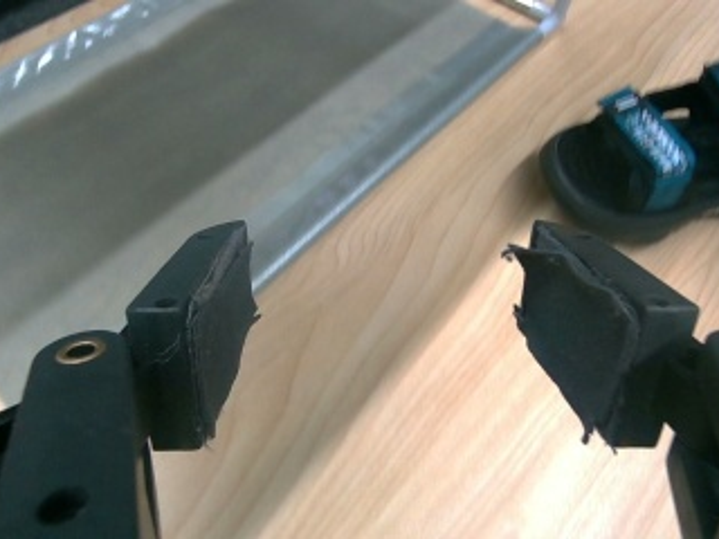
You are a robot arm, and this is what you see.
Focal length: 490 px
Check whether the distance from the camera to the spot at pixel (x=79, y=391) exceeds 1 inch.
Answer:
Yes
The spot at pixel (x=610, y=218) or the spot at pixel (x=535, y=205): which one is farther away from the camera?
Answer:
The spot at pixel (x=535, y=205) sits farther back.
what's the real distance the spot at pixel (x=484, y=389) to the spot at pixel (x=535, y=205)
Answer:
Roughly 4.9 inches in a straight line.
